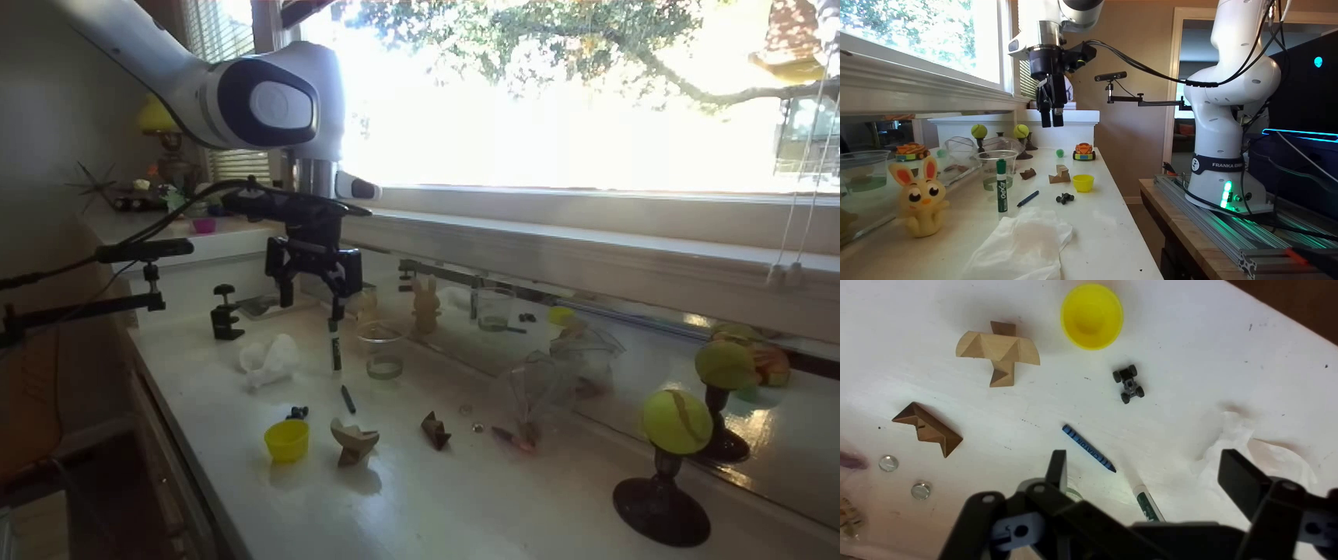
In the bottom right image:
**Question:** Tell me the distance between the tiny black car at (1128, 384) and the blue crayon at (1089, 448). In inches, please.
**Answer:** Approximately 3.4 in.

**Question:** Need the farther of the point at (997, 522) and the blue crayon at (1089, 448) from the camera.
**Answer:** I think the blue crayon at (1089, 448).

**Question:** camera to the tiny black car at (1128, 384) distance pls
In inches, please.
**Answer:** Depth: 12.2 in.

